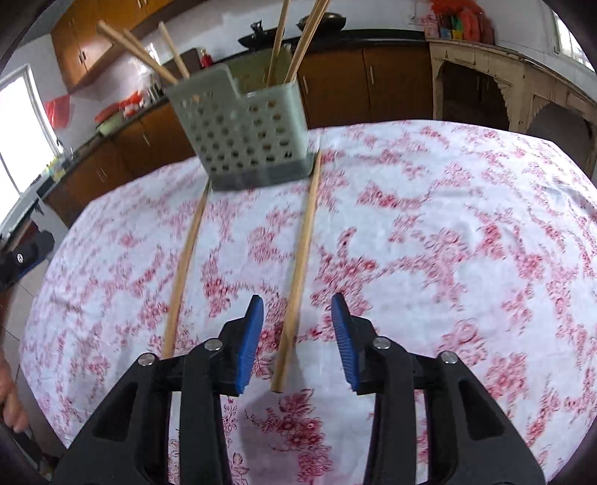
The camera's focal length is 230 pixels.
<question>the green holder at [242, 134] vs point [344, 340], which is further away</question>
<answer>green holder at [242, 134]</answer>
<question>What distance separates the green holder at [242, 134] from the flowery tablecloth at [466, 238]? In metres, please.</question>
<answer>0.220</answer>
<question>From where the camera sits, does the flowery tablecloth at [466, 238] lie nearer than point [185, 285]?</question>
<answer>yes</answer>
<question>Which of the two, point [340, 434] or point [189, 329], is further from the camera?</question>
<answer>point [189, 329]</answer>
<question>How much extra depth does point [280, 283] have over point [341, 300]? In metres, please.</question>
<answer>0.049</answer>
